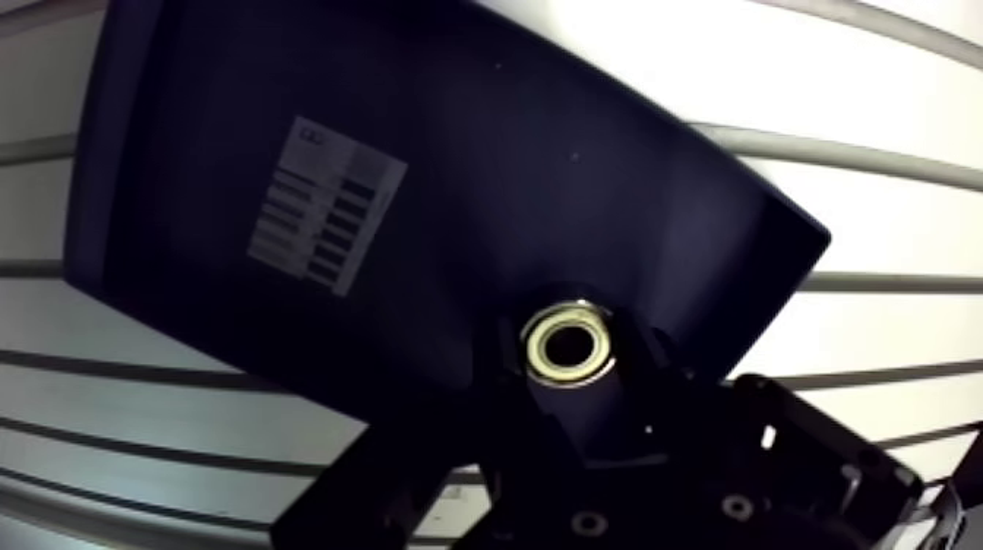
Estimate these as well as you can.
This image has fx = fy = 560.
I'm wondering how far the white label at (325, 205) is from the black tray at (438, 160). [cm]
3.7 cm or so.
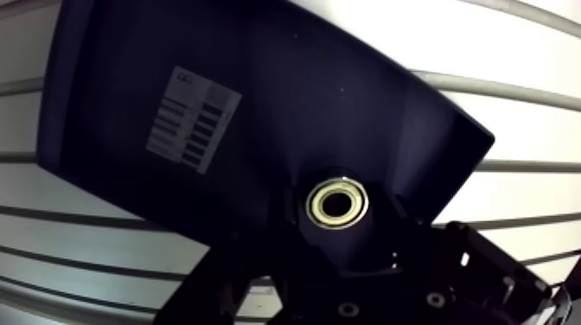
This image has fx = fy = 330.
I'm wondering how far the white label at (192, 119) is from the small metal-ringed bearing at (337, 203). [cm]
9.0 cm or so.
